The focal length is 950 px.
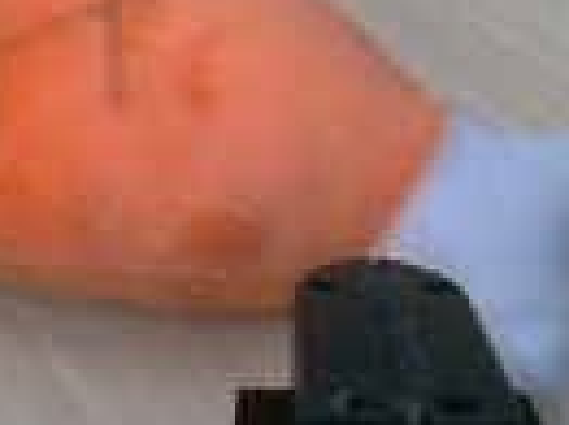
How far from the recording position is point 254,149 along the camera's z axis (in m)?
0.138

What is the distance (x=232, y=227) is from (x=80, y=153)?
0.082ft

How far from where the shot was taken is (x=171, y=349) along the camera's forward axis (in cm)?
16.6

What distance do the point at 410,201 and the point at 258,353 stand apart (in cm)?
4.0

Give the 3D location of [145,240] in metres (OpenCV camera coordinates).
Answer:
(-0.021, 0.004, 0.140)

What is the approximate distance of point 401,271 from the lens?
11.3 centimetres

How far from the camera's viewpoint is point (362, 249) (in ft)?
0.473

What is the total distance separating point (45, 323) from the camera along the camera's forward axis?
170mm

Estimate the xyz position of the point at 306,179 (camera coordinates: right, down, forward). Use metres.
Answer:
(0.003, -0.005, 0.140)

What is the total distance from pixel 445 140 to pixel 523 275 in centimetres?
2.5

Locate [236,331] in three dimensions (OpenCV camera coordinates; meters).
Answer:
(-0.009, 0.021, 0.166)

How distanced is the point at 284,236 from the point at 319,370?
0.060 m

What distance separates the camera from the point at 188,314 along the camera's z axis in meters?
0.169

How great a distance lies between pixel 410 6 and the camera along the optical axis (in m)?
0.204

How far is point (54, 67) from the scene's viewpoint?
0.143m

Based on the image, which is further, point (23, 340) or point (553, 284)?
point (23, 340)

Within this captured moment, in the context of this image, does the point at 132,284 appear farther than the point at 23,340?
No

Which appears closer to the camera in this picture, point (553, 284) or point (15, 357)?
point (553, 284)

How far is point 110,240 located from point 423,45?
0.089 metres

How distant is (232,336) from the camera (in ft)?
0.545

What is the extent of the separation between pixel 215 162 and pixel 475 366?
6.5 centimetres
